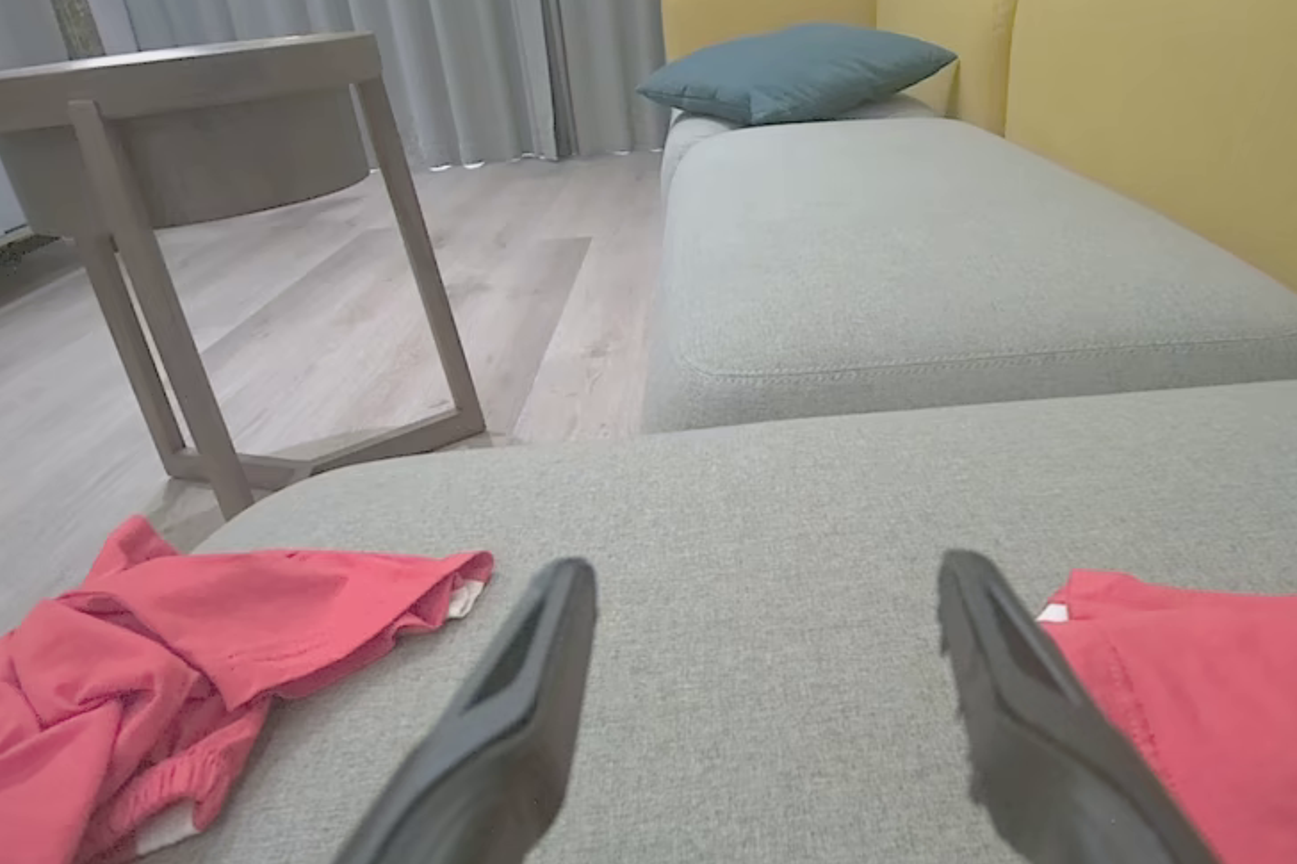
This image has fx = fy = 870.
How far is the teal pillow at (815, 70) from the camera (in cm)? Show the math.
Actual size ≈ 58.6 cm
Opposite edges: (657, 102), (940, 46)
Apparent size = √((940 - 657)² + (102 - 46)²) = 288 px
Depth = focal length · actual size / apparent size = 870 · 58.6 / 288 = 177.0 cm
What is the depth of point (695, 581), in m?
0.356
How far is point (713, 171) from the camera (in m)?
1.255
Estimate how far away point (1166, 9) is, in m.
1.011
